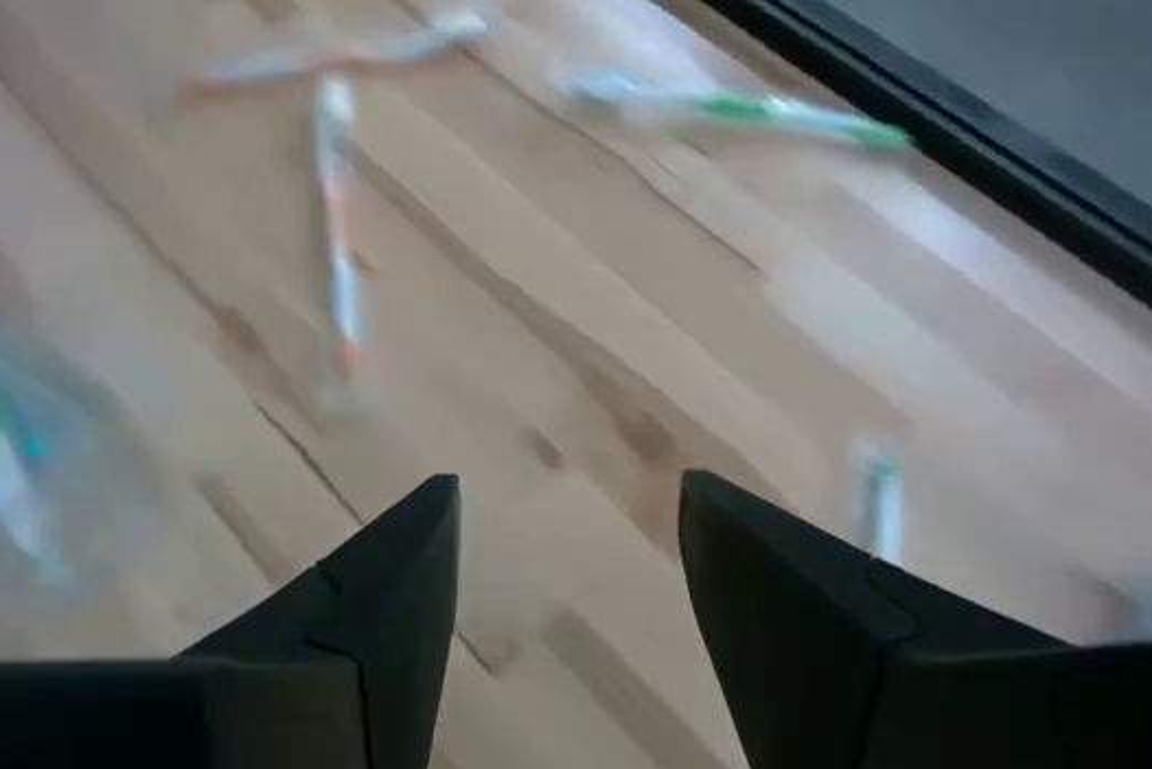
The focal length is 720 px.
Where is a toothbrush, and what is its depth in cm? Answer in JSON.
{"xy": [603, 88], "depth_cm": 40.6}
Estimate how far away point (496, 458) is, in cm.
32.7
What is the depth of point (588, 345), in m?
0.35
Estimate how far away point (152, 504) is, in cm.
31.8
